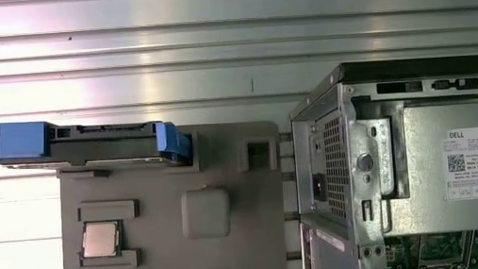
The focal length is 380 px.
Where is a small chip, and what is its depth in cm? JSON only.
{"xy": [102, 234], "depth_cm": 35.7}
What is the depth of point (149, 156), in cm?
22.1
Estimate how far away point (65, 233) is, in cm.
36.4
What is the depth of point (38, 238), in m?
0.371
